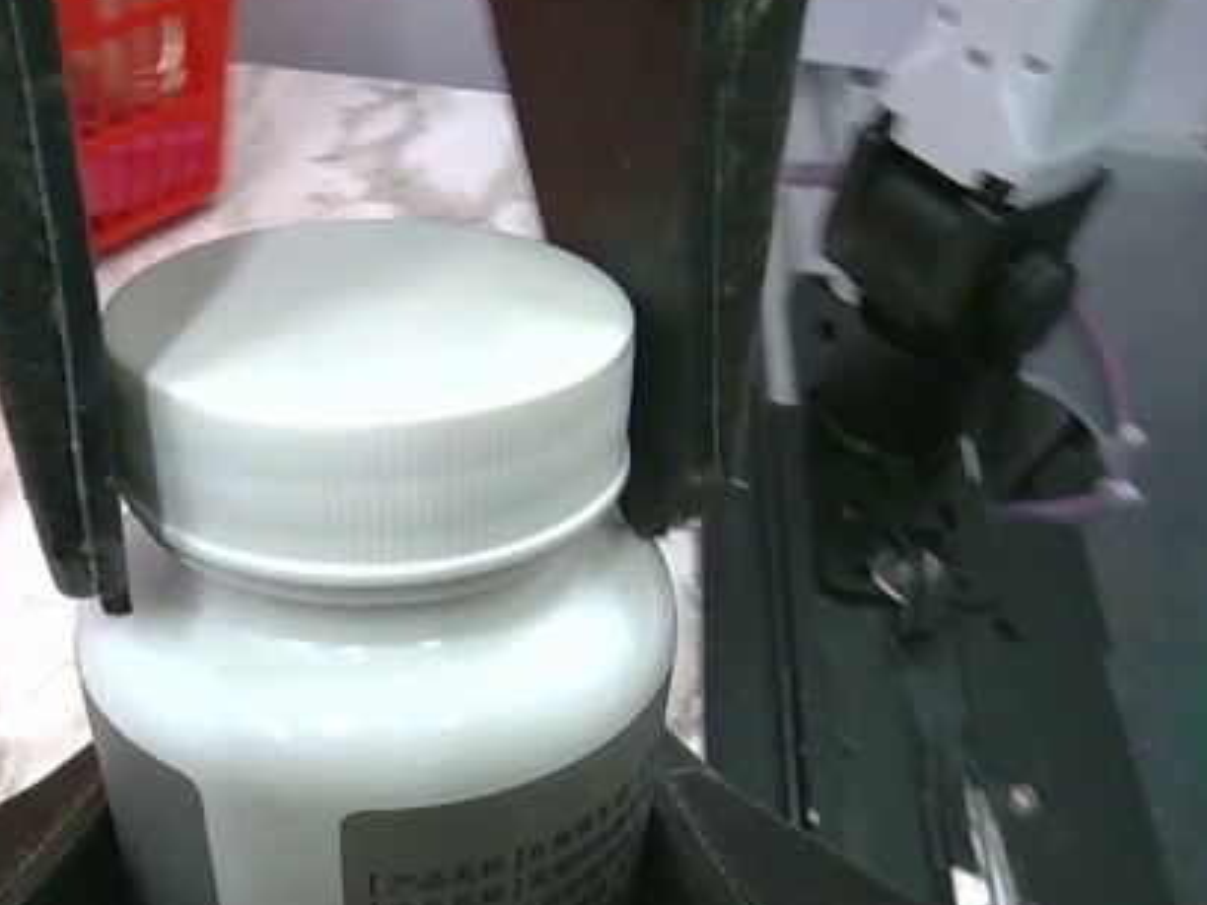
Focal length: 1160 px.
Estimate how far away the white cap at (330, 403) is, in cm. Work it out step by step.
True span ≈ 3.4 cm
Endpoints: (119, 403), (628, 403)
Apparent span = 628 - 119 = 509 px
Distance from the camera = focal length * true span / apparent span = 1160 * 3.4 / 509 = 7.7 cm
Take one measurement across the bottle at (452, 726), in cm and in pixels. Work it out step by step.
True span ≈ 4.5 cm
Endpoints: (93, 726), (661, 726)
Apparent span = 661 - 93 = 568 px
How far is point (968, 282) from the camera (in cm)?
39.5
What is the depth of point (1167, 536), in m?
0.489
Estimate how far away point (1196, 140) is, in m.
0.681
